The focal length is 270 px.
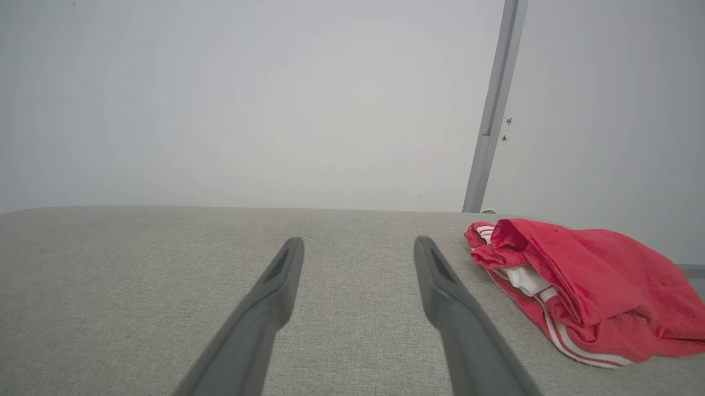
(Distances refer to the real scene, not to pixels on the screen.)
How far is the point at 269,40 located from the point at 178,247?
39.5 centimetres

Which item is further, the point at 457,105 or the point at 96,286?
the point at 457,105

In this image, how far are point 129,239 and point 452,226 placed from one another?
45.4 cm

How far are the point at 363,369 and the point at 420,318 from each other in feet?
0.230

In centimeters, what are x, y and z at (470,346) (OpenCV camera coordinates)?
(3.0, 3.8, 6.9)

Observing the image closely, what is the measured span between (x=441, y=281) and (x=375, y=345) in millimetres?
164

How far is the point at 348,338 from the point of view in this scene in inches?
8.95

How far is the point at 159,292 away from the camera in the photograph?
27.0cm

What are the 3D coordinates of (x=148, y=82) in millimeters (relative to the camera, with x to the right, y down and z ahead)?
(-406, -231, 527)

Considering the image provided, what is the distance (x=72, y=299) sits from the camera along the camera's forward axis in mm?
267

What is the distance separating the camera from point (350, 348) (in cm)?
22.0

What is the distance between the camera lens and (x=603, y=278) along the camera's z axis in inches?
8.80

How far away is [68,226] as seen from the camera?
0.412m

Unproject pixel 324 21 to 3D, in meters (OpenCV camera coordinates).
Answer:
(-0.051, -0.319, 0.485)

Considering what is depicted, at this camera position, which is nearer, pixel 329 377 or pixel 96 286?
pixel 329 377

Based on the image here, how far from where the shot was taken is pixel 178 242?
13.74 inches

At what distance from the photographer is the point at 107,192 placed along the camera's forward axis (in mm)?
632

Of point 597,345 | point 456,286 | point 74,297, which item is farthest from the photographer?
point 74,297

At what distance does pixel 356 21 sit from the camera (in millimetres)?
484

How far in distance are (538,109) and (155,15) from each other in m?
0.793

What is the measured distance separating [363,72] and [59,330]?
55.6 cm

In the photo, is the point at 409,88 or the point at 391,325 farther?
the point at 409,88

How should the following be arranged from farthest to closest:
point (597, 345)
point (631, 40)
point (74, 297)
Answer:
point (631, 40)
point (74, 297)
point (597, 345)
